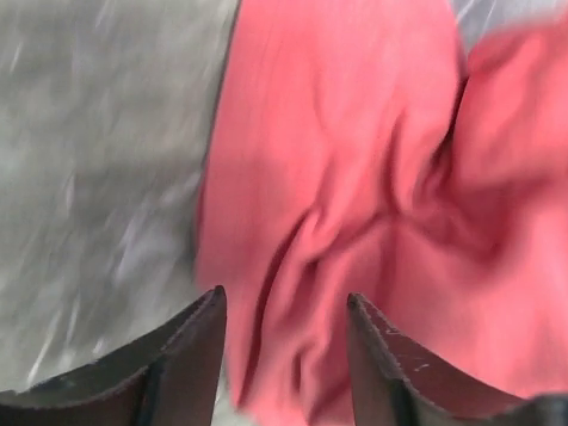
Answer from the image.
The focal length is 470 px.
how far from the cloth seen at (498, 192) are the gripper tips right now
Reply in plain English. Looks like 138 millimetres.
